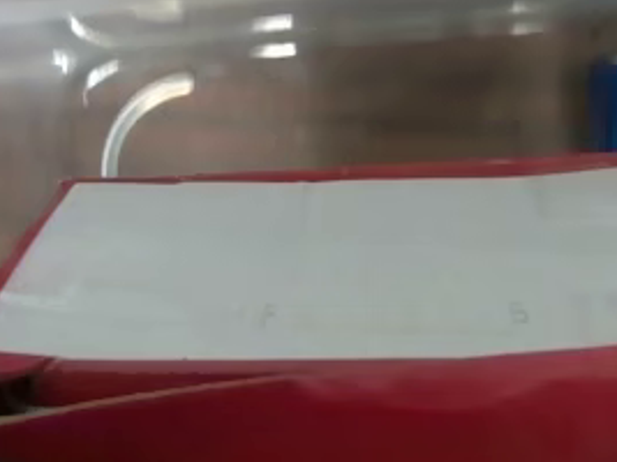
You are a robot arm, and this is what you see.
From where the picture was taken, pixel (132,234) is about 69 millimeters away.
From where the picture was taken, pixel (35,185) is about 183 millimeters away.
From where the picture was taken, pixel (601,118) is about 142 millimeters away.
From where the picture was taken, pixel (225,88) is about 172 millimeters away.
From where the picture was taken, pixel (287,116) is about 171 millimeters away.
